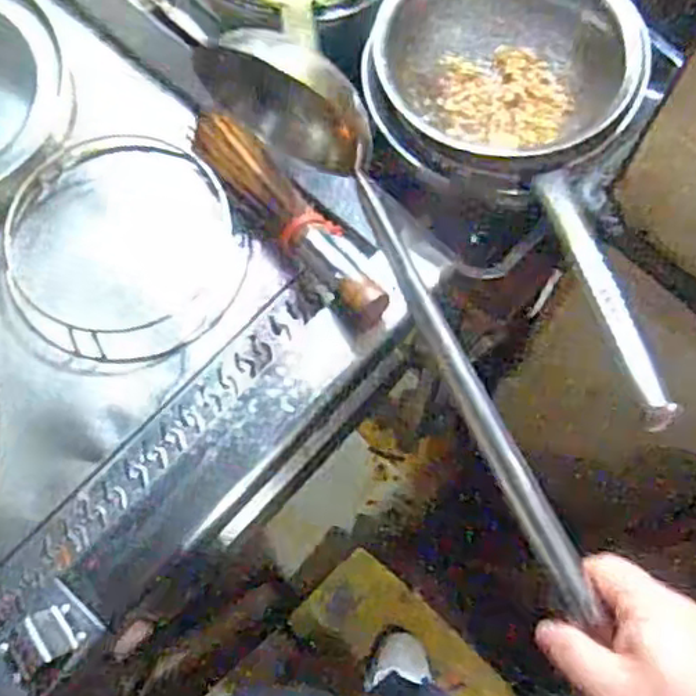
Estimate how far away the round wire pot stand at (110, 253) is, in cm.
84.6
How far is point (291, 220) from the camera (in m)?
0.786
